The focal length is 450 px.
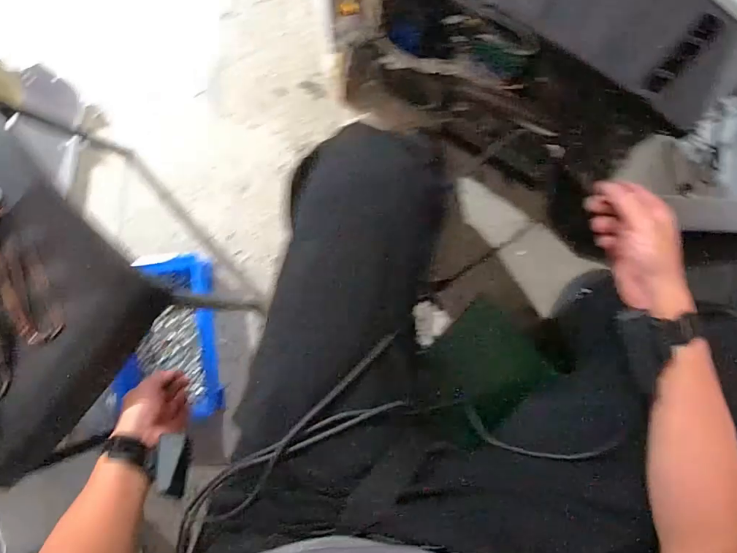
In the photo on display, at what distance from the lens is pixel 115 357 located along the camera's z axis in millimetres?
427

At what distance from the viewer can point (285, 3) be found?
89.6 cm

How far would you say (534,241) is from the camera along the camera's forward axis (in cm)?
86.4

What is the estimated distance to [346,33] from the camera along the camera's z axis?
29.69 inches

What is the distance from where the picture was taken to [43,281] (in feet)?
1.314

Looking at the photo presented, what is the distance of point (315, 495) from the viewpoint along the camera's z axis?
33.8 cm

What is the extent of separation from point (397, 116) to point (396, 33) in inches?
8.00

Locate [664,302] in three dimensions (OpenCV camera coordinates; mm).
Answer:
(253, 28, 324)

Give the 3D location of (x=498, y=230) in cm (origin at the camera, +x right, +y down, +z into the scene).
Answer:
(25.3, -8.6, 85.0)

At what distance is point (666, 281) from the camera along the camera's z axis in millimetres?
325

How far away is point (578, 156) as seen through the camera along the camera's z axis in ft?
2.284

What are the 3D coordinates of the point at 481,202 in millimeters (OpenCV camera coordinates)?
(219, -138, 842)

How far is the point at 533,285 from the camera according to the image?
834mm
